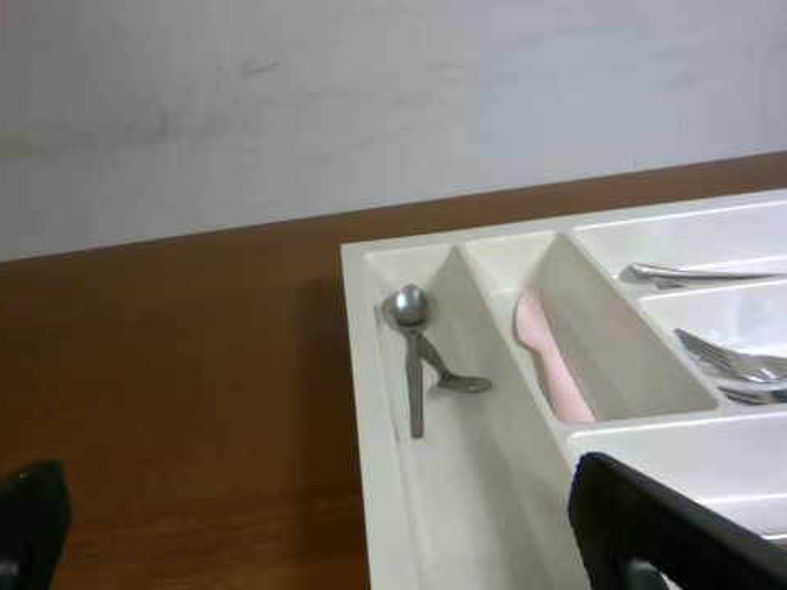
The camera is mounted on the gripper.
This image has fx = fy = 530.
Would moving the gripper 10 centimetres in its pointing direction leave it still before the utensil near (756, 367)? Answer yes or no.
Yes.
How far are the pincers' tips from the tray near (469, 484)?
About 22.4 centimetres.
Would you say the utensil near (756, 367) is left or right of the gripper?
Right.
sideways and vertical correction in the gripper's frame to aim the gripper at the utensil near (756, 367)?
Right: 27.2 centimetres; down: 11.4 centimetres.
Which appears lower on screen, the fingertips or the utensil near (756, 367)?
The fingertips.
